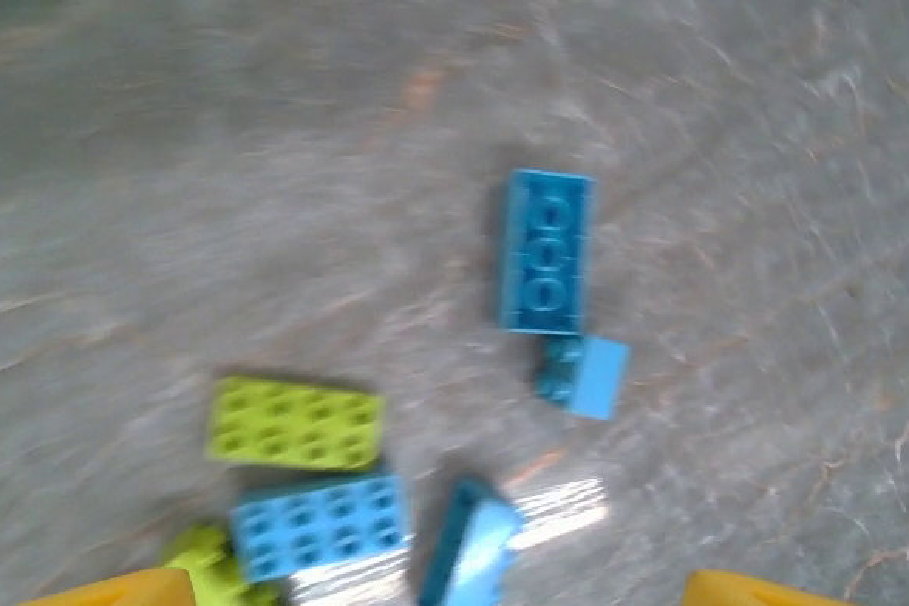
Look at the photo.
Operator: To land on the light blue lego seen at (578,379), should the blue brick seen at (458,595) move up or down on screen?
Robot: up
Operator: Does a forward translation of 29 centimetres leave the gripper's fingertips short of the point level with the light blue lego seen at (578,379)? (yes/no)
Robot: no
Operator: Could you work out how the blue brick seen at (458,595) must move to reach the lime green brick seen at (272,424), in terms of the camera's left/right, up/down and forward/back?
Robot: 7.3 centimetres to the left / 6.9 centimetres up / 0.4 centimetres back
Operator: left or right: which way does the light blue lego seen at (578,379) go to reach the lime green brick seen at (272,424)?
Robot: left
